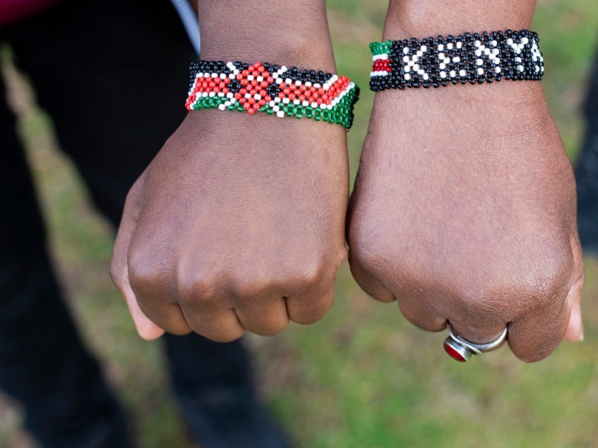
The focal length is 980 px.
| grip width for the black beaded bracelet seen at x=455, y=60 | 1.8cm |
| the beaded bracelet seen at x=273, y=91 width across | 1.8cm |
